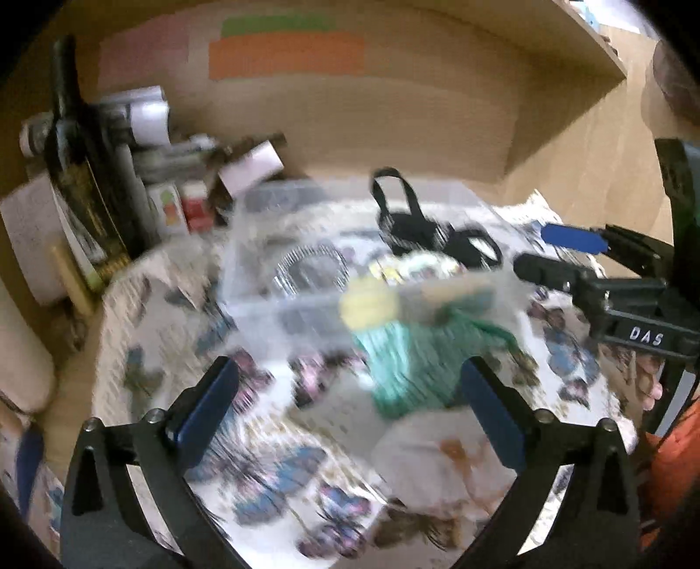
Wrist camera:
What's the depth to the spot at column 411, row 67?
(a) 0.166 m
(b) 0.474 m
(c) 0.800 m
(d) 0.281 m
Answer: d
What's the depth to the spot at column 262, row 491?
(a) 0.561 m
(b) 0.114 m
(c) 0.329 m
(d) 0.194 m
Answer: b
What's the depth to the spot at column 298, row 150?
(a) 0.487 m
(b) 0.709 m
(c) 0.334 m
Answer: c
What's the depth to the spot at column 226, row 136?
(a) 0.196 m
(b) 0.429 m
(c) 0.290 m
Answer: c
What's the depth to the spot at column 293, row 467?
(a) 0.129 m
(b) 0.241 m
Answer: a
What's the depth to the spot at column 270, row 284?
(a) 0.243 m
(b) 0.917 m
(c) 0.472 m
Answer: a
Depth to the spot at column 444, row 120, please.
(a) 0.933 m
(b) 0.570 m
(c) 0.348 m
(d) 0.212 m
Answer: c
